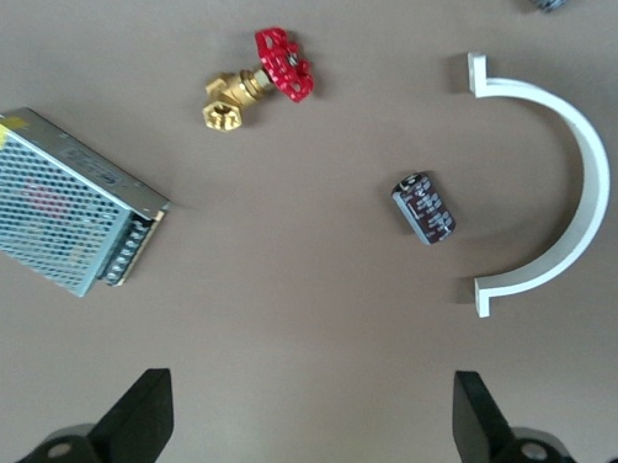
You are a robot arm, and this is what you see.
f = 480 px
<question>From the jaws, how far left or right is the red-handled brass valve located at <271, 75>?</question>
<answer>left by 3.4 centimeters</answer>
<question>Along the gripper's forward direction, how far do the fingertips have left to the white curved bracket located at <600, 186>?</question>
<answer>about 17.2 centimeters</answer>
<question>How far is the white curved bracket located at <600, 186> displaced sideways from the gripper fingers?</question>
<answer>right by 18.9 centimeters</answer>
<question>Vertical offset of the white curved bracket located at <600, 186> w.r.t. gripper axis, end-effector frame.</question>
<answer>up by 6.8 centimeters</answer>
